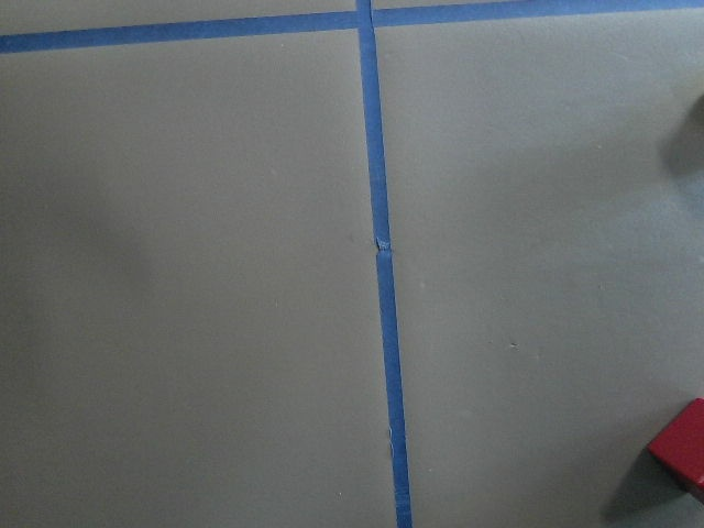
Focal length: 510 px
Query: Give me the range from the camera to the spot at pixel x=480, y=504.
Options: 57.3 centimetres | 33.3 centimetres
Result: 33.3 centimetres
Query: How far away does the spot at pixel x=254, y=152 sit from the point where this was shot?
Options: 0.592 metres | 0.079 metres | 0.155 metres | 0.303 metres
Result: 0.303 metres
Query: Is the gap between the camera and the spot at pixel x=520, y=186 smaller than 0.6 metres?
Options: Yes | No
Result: Yes
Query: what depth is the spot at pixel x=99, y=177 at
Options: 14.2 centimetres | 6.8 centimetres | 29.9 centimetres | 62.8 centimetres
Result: 29.9 centimetres
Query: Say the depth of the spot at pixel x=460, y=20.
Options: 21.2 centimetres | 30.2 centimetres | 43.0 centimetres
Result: 30.2 centimetres
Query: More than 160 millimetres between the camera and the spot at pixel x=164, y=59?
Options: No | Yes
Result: Yes
